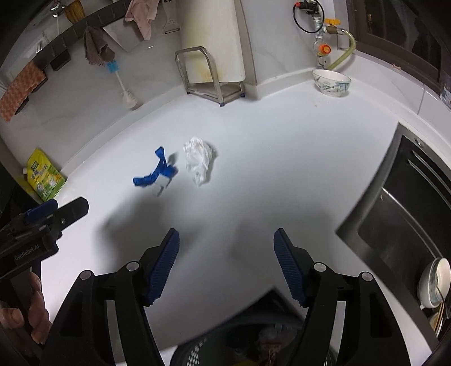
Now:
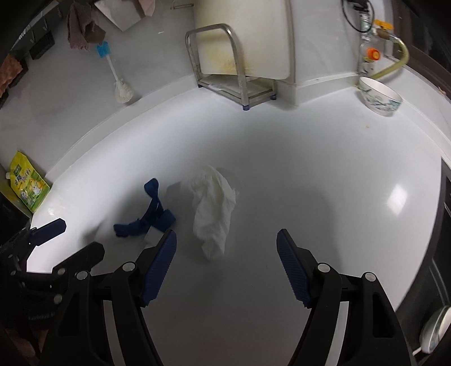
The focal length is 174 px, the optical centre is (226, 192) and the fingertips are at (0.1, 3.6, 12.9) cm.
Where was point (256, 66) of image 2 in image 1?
[224, 74]
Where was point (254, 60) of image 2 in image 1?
[223, 70]
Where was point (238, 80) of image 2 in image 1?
[214, 85]
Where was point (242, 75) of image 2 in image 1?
[216, 81]
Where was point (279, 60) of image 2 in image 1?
[238, 68]
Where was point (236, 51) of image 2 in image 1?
[210, 64]
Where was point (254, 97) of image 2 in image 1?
[227, 96]
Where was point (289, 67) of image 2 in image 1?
[245, 71]
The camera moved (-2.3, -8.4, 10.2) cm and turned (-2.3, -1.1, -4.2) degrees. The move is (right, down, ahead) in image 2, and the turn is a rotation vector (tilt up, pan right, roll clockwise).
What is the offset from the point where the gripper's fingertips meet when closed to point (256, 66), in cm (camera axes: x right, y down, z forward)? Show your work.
Match in image 1: (224, 74)
Lens distortion: too large to triangulate
Depth by eye ~ 20.9 cm
Right of the camera ~ 4.4 cm
Down from the camera ~ -19.0 cm
Offset = (right, down, depth) - fingertips = (4.4, -19.0, 20.9) - (0.1, 3.6, 12.9) = (4.3, -22.6, 8.0) cm
Between the fingers? no
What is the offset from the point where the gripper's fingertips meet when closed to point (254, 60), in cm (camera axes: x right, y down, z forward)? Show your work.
Match in image 1: (223, 70)
Lens distortion: too large to triangulate
Depth by eye ~ 20.3 cm
Right of the camera ~ 4.1 cm
Down from the camera ~ -19.7 cm
Offset = (right, down, depth) - fingertips = (4.1, -19.7, 20.3) - (0.1, 3.6, 12.9) = (4.0, -23.3, 7.4) cm
Between the fingers? no
